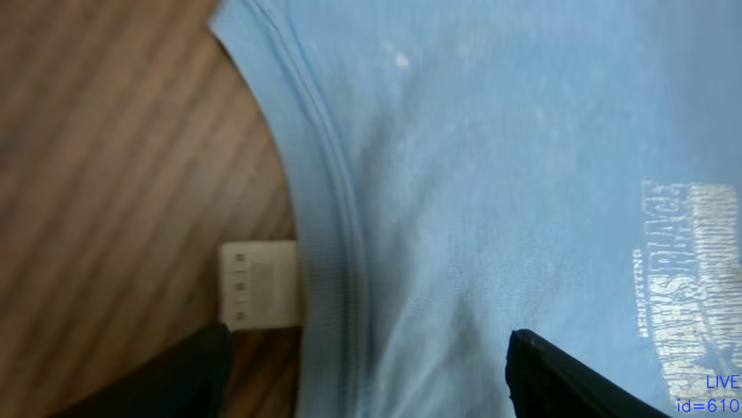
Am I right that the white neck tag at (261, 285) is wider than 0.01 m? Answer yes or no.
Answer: yes
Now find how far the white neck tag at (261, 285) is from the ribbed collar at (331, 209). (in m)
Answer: 0.033
